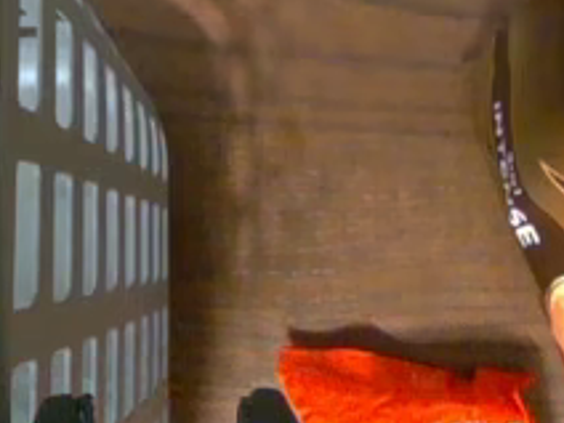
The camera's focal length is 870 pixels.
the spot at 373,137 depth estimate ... 35 centimeters
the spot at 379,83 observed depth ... 36 centimeters
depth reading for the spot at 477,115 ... 35 centimeters
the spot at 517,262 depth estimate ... 35 centimeters
